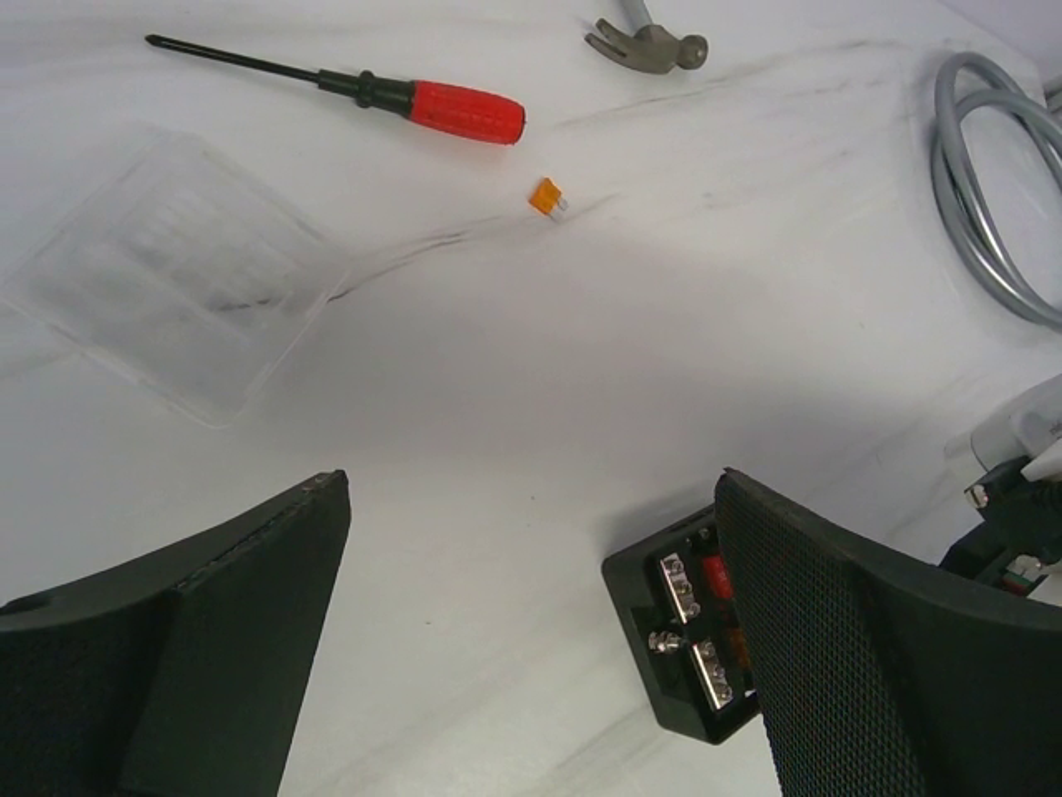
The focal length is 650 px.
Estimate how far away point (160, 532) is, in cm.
22.8
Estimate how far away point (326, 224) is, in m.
0.282
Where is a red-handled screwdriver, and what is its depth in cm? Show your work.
Location: (473, 115)
Opposite edges: (155, 35), (522, 127)
Apparent span = sqrt((522 - 155)^2 + (127 - 35)^2) = 378 px
Actual span ≈ 16.3 cm
Depth = focal length * actual span / apparent span = 650 * 16.3 / 378 = 28.0 cm
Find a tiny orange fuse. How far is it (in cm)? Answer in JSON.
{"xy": [548, 200], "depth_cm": 33.9}
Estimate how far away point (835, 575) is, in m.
0.091
